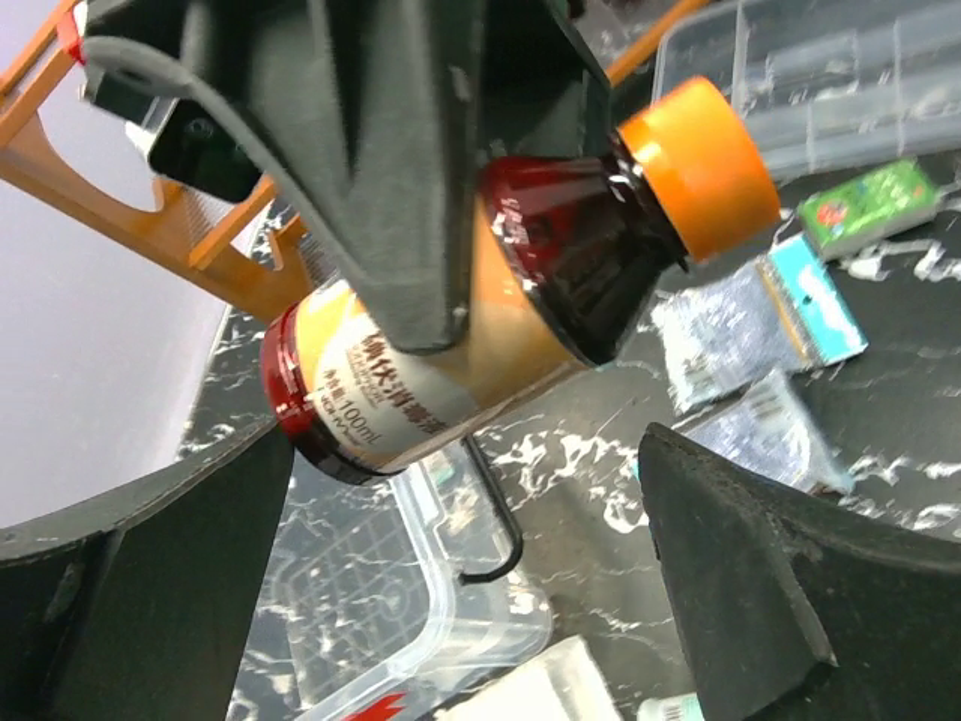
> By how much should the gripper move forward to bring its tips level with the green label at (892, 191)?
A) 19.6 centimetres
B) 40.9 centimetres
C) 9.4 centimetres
A) 19.6 centimetres
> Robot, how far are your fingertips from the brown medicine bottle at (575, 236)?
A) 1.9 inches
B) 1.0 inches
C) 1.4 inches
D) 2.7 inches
D) 2.7 inches
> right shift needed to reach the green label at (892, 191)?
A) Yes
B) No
A) Yes
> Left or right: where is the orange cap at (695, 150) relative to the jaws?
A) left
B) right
B) right
